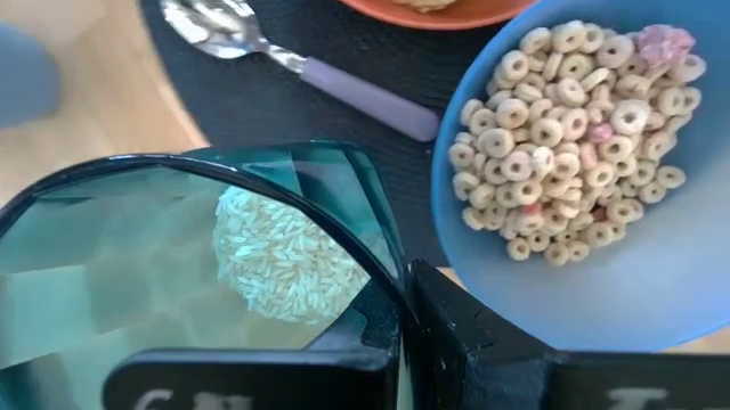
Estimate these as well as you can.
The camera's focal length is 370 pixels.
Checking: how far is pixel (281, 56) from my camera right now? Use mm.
It's about 211 mm away.
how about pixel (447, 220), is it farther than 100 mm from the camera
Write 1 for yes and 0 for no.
1
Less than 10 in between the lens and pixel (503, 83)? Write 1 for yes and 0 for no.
1
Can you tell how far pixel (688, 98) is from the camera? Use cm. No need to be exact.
The camera is 18 cm from pixel (688, 98).
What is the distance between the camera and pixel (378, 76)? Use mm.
Roughly 213 mm.
